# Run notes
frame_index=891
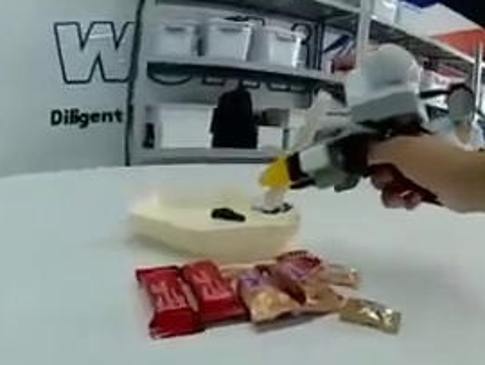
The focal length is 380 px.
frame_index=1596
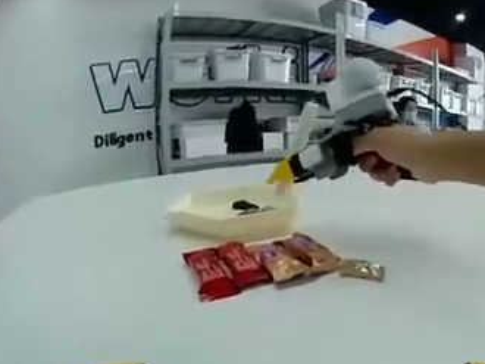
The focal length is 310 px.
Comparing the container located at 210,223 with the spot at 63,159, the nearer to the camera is the container located at 210,223.
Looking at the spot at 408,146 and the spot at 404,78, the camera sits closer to the spot at 408,146.
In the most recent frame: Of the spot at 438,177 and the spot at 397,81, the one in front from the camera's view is the spot at 438,177.
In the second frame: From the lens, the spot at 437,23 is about 3.15 m away.
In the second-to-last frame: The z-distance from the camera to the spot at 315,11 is 3.13 m.
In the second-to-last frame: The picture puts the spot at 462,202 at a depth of 0.28 m.
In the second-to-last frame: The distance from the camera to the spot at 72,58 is 2.88 m.
